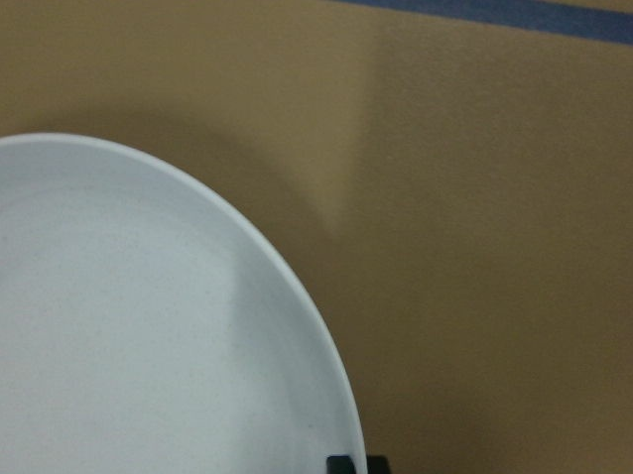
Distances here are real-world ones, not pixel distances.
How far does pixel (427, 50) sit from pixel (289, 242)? 8.6cm
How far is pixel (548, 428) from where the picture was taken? 16.3cm
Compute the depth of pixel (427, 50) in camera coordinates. 16.4cm
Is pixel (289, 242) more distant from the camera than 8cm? yes
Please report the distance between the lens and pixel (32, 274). 18.3cm
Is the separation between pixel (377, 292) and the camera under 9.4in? yes
